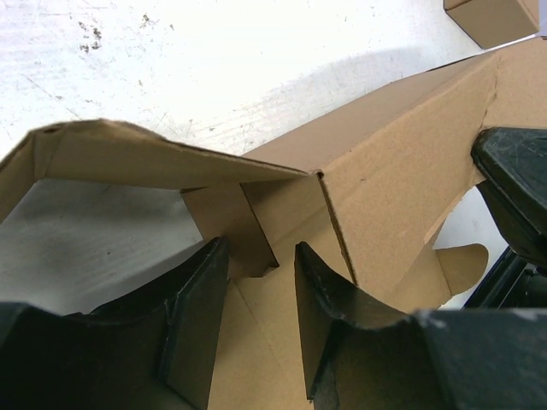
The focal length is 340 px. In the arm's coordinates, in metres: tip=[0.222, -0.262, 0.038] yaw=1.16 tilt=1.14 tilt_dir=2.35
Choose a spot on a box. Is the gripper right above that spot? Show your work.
Box: at (494, 23)
Going straight down, the gripper lands at: (260, 247)
Gap right in the image: about 0.274 m
Gap up in the image: about 0.226 m
Image right, in the arm's axes = (cos(yaw), sin(yaw)) = (cos(1.16), sin(1.16)) = (0.399, 0.917)
Image up, in the arm's axes = (-sin(yaw), cos(yaw)) = (-0.917, 0.399)
Move = gap right * image right + gap up * image up = 0.274 * (0.399, 0.917) + 0.226 * (-0.917, 0.399) = (-0.098, 0.341) m
New position = tip + move = (0.222, -0.262) + (-0.098, 0.341) = (0.124, 0.079) m
Length of the move = sqrt((-0.098)^2 + 0.341^2) = 0.355 m
Lined up (within 0.02 m)? 0.355 >= 0.02, so no
